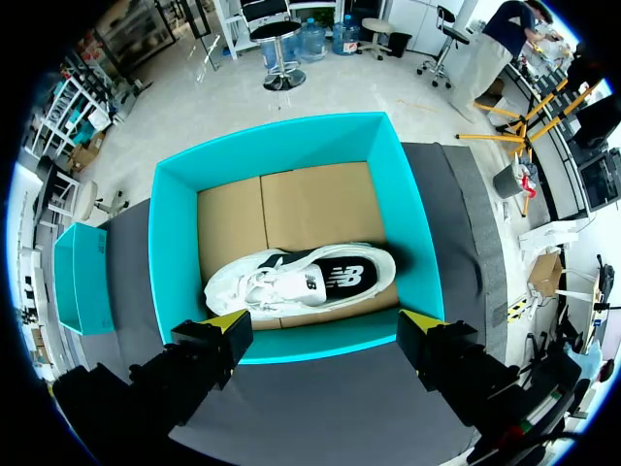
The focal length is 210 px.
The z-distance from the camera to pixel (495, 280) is 353 mm.
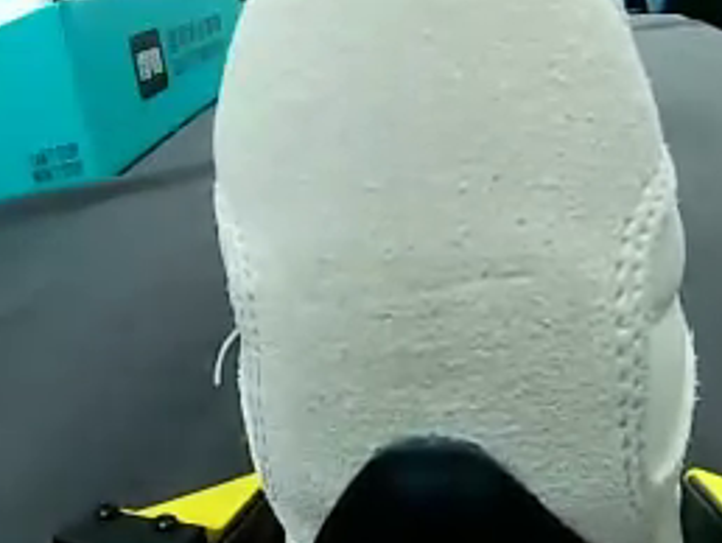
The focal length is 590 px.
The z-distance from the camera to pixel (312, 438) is 71 mm.
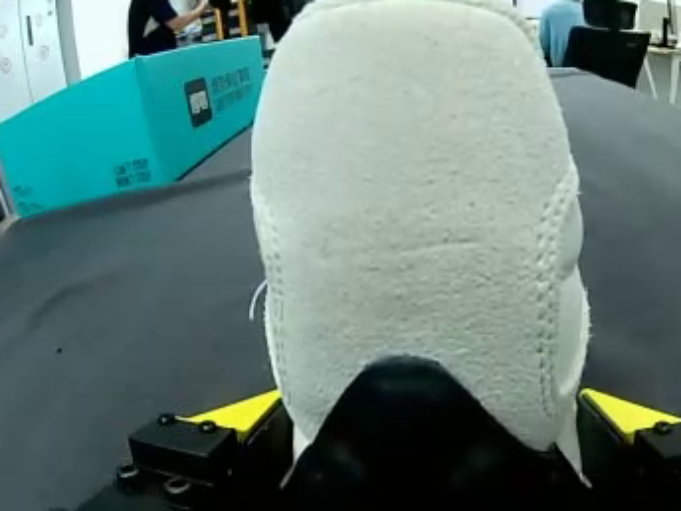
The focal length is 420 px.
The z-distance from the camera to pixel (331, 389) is 70 mm.
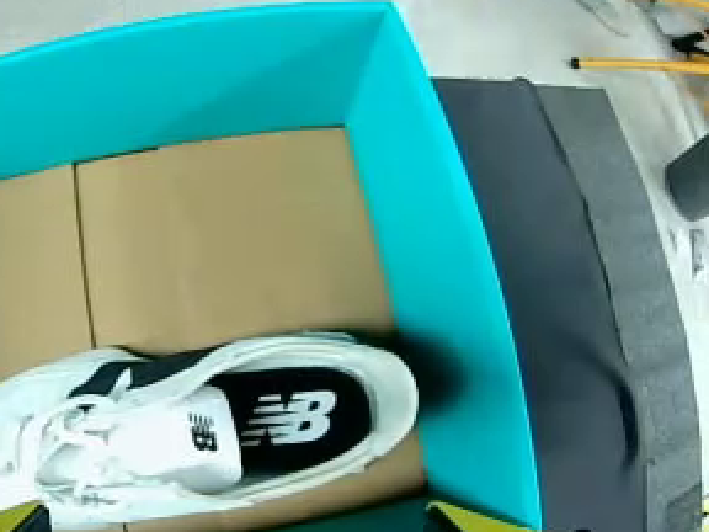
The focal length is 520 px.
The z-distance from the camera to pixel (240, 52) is 283 mm.
